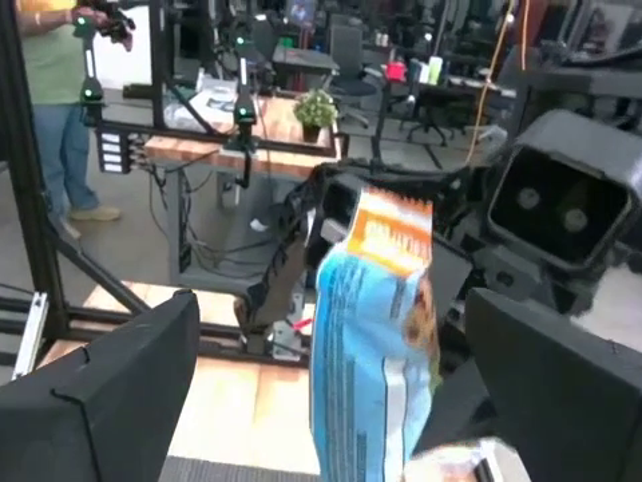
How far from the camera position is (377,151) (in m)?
4.487

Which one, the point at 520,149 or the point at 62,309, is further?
the point at 62,309

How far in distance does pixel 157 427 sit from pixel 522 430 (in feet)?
0.234

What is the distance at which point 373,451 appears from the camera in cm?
11.1

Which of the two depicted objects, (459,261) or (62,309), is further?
(62,309)

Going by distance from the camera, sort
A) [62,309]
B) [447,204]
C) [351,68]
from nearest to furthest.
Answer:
[447,204], [62,309], [351,68]

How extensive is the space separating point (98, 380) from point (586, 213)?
0.558 feet

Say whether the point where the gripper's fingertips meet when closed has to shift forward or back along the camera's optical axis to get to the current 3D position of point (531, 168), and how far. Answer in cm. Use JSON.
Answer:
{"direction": "forward", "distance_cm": 6.1}

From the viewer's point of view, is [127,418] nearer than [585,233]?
Yes

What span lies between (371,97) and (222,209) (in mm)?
2940

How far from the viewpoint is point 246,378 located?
2.521ft

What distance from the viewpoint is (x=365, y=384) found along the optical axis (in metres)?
0.104

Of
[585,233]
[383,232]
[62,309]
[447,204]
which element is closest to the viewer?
[383,232]

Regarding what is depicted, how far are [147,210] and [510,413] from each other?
3062 millimetres

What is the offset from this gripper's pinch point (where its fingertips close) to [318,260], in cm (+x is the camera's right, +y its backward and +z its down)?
(-0.7, -12.7, -0.7)

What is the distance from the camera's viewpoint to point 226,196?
293.8 cm

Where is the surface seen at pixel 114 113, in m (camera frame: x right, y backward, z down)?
(-0.880, -1.798, -0.543)

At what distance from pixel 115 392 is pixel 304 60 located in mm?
3407

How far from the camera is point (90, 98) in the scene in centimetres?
165.0

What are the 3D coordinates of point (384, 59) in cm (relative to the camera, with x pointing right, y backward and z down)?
(60.1, -415.3, -173.2)

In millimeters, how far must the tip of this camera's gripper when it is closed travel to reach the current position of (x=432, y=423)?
61

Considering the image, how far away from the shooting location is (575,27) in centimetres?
485.7

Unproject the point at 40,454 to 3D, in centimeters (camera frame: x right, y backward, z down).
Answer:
(-3.2, -4.8, 2.4)

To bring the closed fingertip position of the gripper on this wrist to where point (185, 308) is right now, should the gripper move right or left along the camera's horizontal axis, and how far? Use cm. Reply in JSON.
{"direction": "left", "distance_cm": 3.5}

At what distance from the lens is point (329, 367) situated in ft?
0.348

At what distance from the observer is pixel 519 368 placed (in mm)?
88

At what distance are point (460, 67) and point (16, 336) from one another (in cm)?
437.0
